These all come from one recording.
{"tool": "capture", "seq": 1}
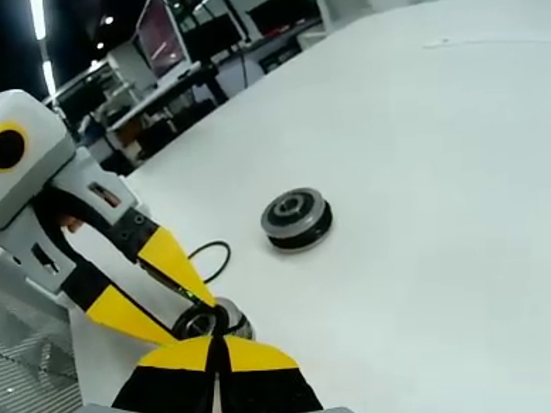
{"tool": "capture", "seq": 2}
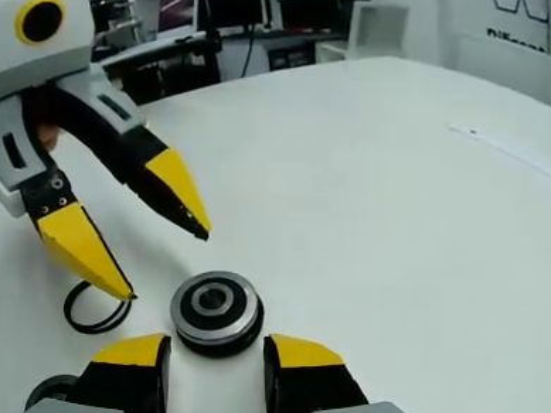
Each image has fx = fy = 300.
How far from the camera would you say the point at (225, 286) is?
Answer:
Depth: 14.0 cm.
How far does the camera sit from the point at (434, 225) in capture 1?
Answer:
I'd estimate 14.7 cm.
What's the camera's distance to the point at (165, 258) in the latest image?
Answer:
I'd estimate 18.2 cm.
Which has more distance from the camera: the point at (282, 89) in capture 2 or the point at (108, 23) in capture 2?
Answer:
The point at (108, 23) in capture 2 is more distant.
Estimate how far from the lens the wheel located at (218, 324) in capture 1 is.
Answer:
About 13.4 cm from the camera.
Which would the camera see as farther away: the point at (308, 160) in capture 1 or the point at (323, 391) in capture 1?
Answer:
The point at (308, 160) in capture 1 is farther.
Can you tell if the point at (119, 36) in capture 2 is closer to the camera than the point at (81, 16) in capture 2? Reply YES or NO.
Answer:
NO
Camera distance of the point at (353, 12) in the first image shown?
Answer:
I'd estimate 156.0 cm.
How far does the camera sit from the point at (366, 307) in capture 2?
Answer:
15.0 cm or so.
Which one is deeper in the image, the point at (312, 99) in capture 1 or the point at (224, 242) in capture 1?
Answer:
Looks like the point at (312, 99) in capture 1.
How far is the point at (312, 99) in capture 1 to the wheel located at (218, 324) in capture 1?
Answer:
Roughly 34.6 cm in a straight line.
